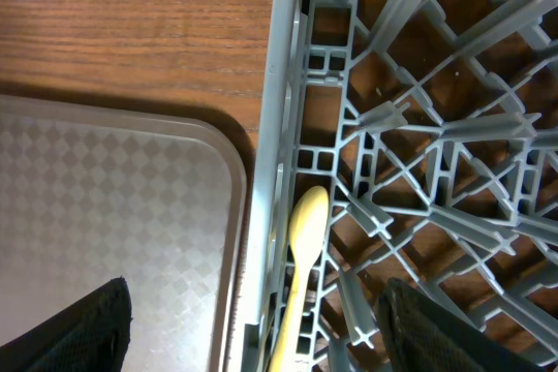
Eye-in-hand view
How far would my fingertips travel in a straight line to get to the yellow spoon?
[A] 22 cm [B] 13 cm
B

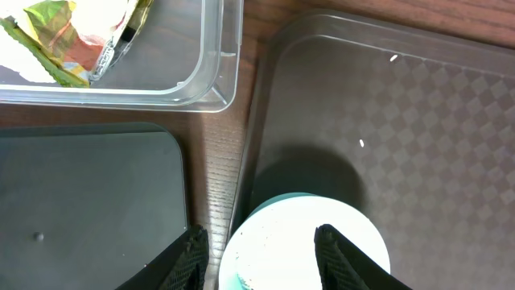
How far would my fingertips travel in a straight line to get to the black tray @ [381, 133]?
[A] 24 cm [B] 17 cm [C] 12 cm
B

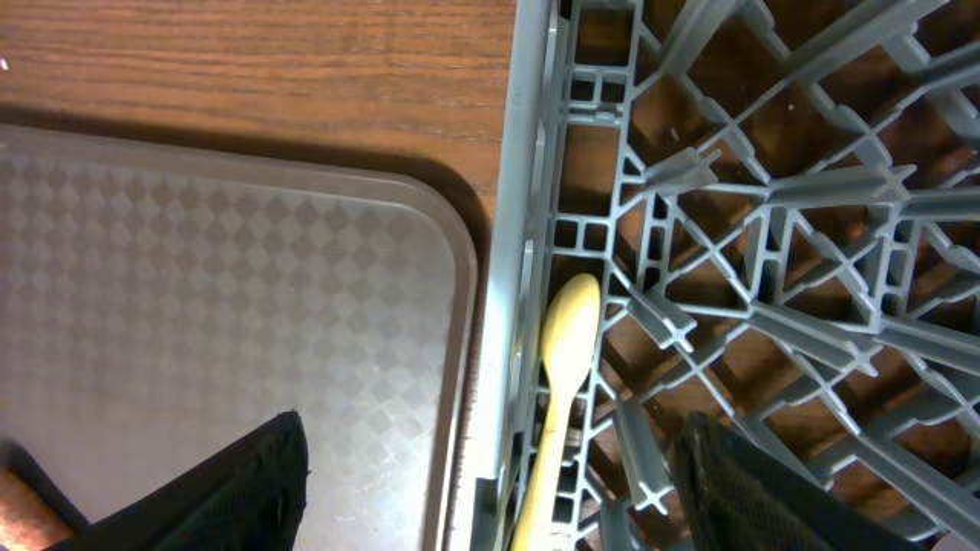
How far would my fingertips travel in a straight line to get to the yellow spoon?
[A] 24 cm [B] 7 cm [C] 13 cm
C

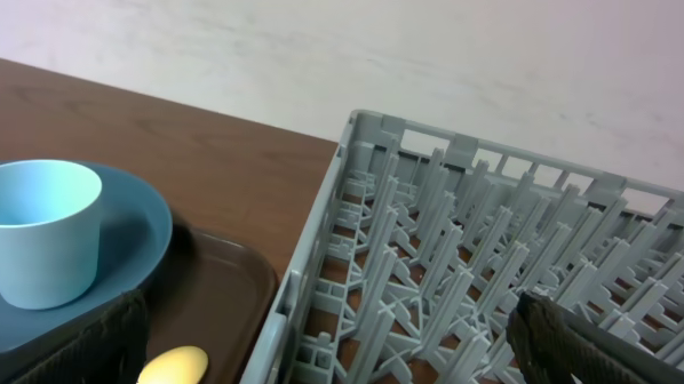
How far would my fingertips travel in a straight line to get to the blue plate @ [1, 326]?
[A] 53 cm [B] 26 cm
B

